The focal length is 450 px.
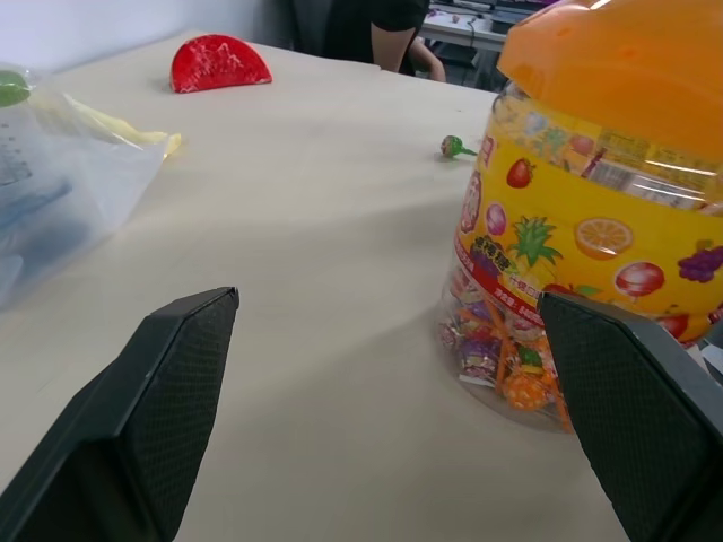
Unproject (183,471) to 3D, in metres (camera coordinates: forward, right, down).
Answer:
(0.071, -0.028, 0.032)

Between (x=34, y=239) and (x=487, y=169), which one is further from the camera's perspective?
(x=34, y=239)

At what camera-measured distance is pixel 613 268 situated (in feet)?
0.525

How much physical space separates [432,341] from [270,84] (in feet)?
1.702

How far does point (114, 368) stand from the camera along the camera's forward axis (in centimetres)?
6.5

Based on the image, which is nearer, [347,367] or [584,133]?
[584,133]

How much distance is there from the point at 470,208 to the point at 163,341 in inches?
6.72

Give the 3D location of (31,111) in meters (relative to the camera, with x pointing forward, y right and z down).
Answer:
(0.262, -0.192, -0.096)

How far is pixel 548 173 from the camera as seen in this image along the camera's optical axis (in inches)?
6.41

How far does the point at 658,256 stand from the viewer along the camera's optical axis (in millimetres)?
152

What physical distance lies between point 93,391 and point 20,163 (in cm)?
26.6

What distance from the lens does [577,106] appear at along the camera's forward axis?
0.151m

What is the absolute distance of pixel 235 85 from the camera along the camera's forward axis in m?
0.621

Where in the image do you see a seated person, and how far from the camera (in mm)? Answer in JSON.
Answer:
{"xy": [390, 23], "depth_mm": 921}

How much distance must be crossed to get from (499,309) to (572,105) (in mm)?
93

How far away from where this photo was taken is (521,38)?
18.0 centimetres

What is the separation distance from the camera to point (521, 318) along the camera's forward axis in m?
0.197
